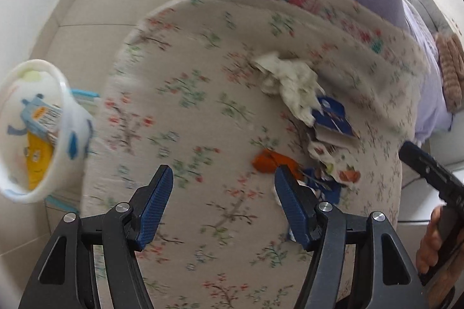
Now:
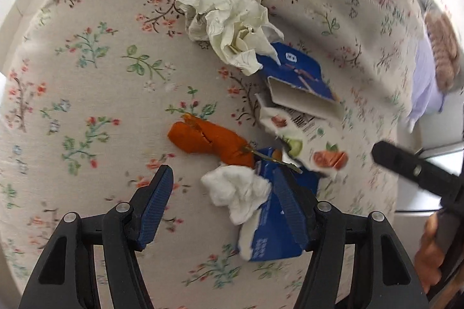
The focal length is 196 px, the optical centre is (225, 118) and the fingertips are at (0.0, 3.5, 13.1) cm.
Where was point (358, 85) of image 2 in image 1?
[370, 119]
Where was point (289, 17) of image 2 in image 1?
[327, 76]
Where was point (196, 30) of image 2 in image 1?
[269, 87]
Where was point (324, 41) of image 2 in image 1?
[348, 91]
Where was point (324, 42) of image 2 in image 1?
[349, 91]
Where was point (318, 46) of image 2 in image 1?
[344, 93]
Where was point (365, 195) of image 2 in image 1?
[372, 205]
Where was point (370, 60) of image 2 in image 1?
[380, 102]
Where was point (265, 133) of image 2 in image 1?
[309, 158]
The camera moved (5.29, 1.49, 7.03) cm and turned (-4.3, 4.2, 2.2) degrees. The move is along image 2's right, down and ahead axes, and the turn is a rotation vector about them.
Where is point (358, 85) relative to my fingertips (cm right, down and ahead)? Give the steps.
Same point in image 1: (370, 119)
Lens distortion: too large to triangulate
Depth by eye ≈ 20.1 cm
Right of the camera ≈ 16.5 cm
Down from the camera ≈ -4.0 cm
From the fingertips = (right, down, depth) - fingertips = (16.5, -4.0, 20.1) - (0.0, 3.5, 13.1) = (16.5, -7.5, 7.0) cm
Between the fingers? no
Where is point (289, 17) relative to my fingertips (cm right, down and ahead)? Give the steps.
Same point in image 1: (327, 76)
Lens distortion: too large to triangulate
Depth by eye ≈ 14.2 cm
Right of the camera ≈ 5.4 cm
Down from the camera ≈ -8.4 cm
From the fingertips = (right, down, depth) - fingertips = (5.4, -8.4, 14.2) - (0.0, 3.5, 13.1) = (5.4, -11.9, 1.1) cm
Between the fingers? no
